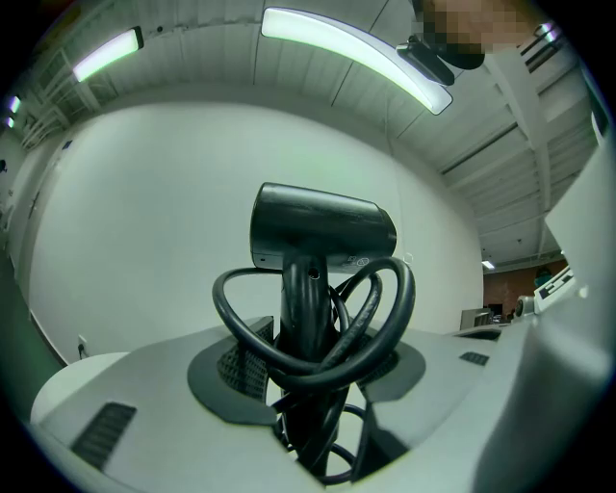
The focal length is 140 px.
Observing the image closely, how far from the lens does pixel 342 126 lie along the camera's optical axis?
98.1 centimetres

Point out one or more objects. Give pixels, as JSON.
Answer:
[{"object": "black hair dryer", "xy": [321, 230]}]

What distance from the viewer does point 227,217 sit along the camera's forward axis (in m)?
0.599

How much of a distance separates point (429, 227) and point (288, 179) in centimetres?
117.8

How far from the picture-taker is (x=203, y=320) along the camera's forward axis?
1.569ft

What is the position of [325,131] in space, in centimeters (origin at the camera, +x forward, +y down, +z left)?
(90.6, -85.4, -12.9)

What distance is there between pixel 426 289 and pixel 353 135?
1.315 metres

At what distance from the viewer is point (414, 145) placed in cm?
127.7

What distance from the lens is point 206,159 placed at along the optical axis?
62.0 centimetres

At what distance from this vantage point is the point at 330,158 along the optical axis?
84.4cm

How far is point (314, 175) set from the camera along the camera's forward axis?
0.775 metres

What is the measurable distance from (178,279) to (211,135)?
834 millimetres

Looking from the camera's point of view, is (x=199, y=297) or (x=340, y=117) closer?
(x=199, y=297)

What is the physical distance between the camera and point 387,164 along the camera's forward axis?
1.019 m

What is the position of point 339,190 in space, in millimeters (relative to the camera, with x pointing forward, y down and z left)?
(798, -327, -179)

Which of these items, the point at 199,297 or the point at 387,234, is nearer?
the point at 387,234

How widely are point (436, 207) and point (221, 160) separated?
179.5 cm

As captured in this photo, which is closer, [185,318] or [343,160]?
[185,318]
